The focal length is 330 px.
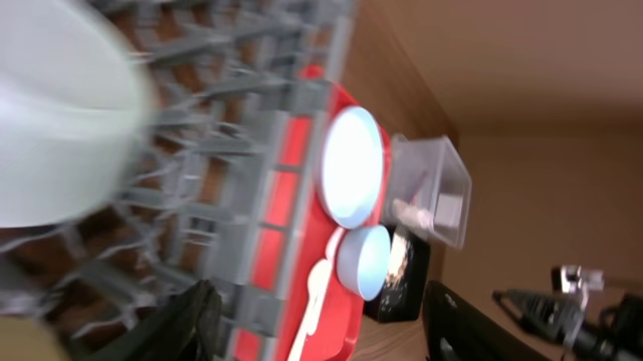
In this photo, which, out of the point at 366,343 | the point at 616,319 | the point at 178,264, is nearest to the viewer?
the point at 178,264

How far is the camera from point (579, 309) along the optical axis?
484 millimetres

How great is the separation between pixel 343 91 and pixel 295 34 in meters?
0.153

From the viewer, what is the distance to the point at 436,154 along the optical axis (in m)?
0.599

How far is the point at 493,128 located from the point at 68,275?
1.083 m

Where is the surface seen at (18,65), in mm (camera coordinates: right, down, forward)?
(-115, -44, 122)

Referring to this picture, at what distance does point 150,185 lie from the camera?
0.251 meters

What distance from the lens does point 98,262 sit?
0.217 metres

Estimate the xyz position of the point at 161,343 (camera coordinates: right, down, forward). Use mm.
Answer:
(-32, 32, 64)

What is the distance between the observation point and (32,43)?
125 mm

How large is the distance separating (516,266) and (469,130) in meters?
0.439

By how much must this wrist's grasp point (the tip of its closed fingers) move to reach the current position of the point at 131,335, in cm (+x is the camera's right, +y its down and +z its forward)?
(-3.6, -0.4, -3.3)

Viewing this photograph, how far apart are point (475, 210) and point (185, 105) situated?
101.2cm

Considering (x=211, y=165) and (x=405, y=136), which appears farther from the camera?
(x=405, y=136)

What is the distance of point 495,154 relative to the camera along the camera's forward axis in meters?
1.047

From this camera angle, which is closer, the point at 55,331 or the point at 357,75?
the point at 55,331

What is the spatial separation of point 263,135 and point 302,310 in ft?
0.869

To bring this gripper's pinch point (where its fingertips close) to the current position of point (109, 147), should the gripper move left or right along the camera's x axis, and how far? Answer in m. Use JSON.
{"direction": "left", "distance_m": 0.100}

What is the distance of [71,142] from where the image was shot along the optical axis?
14.0cm

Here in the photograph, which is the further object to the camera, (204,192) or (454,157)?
(454,157)

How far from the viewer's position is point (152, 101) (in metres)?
0.246

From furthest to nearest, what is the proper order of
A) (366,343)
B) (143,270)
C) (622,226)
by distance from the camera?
(622,226), (366,343), (143,270)

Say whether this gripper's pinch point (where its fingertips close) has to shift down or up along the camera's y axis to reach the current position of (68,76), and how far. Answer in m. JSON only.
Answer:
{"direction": "up", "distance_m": 0.078}

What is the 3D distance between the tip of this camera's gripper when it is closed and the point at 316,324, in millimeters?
415

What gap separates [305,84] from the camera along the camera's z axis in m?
0.298

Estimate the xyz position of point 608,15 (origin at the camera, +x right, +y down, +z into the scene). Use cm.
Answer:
(42.6, -24.8, 48.1)

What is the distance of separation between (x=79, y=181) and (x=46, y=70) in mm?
50
